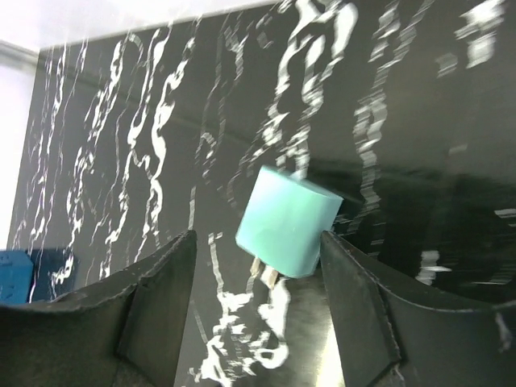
Of the teal plug at (x=289, y=211) and the blue block at (x=17, y=266), how many sit further right in the photo than the blue block at (x=17, y=266): one or none?
One
After a 180-degree roll of the camera about its lens axis, is the teal plug at (x=289, y=211) pictured to the right or left of the blue block at (x=17, y=266)?
Left
Pulled directly away from the camera, would the blue block at (x=17, y=266) lead the way ahead of the teal plug at (x=289, y=211)?
Yes
